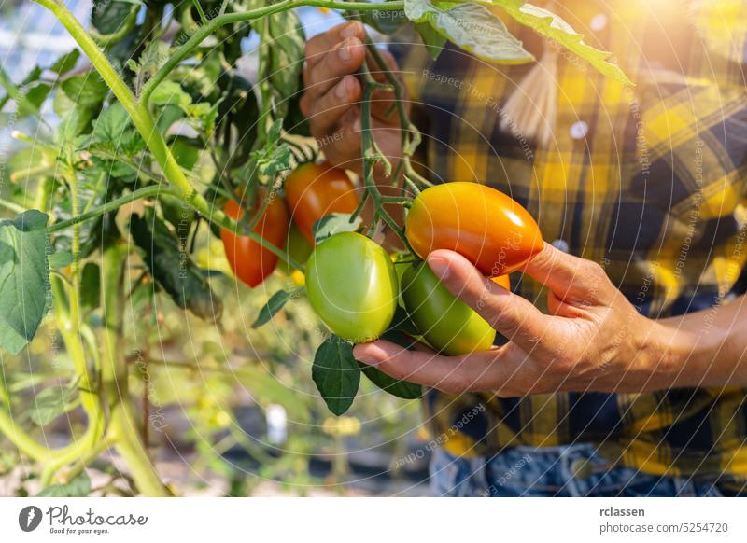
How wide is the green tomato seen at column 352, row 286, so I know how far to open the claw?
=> Approx. 4.5 centimetres
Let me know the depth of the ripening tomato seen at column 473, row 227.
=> Approx. 52.1 centimetres
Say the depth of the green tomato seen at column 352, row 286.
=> Approx. 51.7 centimetres
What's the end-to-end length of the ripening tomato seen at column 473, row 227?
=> Approx. 6.8 centimetres
